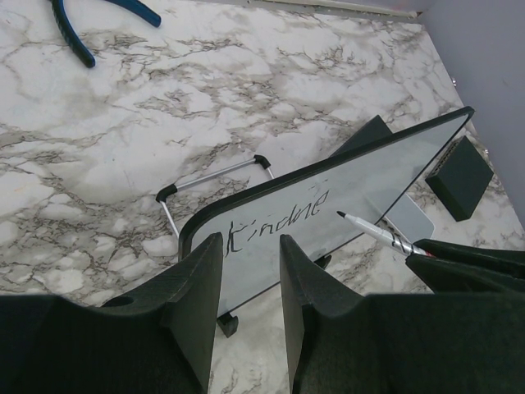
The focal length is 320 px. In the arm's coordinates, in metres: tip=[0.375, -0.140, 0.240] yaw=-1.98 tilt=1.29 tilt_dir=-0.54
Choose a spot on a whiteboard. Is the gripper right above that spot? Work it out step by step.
Whiteboard: at (359, 182)
Spot straight below the gripper: (168, 292)
Gap right in the picture ≈ 0.122 m
Gap up in the picture ≈ 0.080 m
Picture right, in the arm's axes = (cos(yaw), sin(yaw)) = (cos(-1.98), sin(-1.98)) = (-0.398, -0.917)
Picture up, in the arm's axes = (-sin(yaw), cos(yaw)) = (0.917, -0.398)
Move = gap right × picture right + gap up × picture up = 0.122 × (-0.398, -0.917) + 0.080 × (0.917, -0.398) = (0.025, -0.144) m
New position = tip + move = (0.375, -0.140) + (0.025, -0.144) = (0.400, -0.284) m
Distance to move = √(0.025² + (-0.144)²) = 0.146 m
Lined up (within 0.02 m)? 0.146 ≥ 0.02, so no
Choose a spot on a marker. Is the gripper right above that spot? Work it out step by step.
Marker: at (385, 237)
Spot straight below the gripper: (168, 292)
Gap right in the picture ≈ 0.122 m
Gap up in the picture ≈ 0.027 m
Picture right, in the arm's axes = (cos(yaw), sin(yaw)) = (cos(-1.98), sin(-1.98)) = (-0.398, -0.917)
Picture up, in the arm's axes = (-sin(yaw), cos(yaw)) = (0.917, -0.398)
Move = gap right × picture right + gap up × picture up = 0.122 × (-0.398, -0.917) + 0.027 × (0.917, -0.398) = (-0.024, -0.123) m
New position = tip + move = (0.375, -0.140) + (-0.024, -0.123) = (0.351, -0.263) m
Distance to move = √((-0.024)² + (-0.123)²) = 0.125 m
Lined up (within 0.02 m)? 0.125 ≥ 0.02, so no
